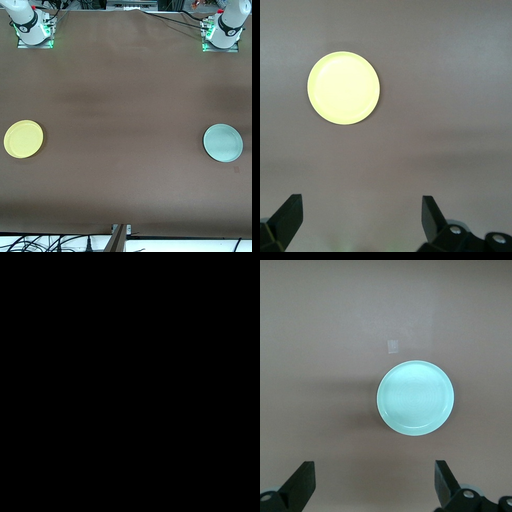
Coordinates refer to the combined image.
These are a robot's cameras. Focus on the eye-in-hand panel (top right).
Input: Give the 3D distance separating the yellow plate at column 343, row 88 and the spot at column 466, row 41.
Output: 0.342 m
Input: What depth does the camera see the yellow plate at column 343, row 88 at?
Output: 0.533 m
Input: Kindly provide the distance between the spot at column 298, row 138 and the spot at column 492, row 210.
Output: 0.623 m
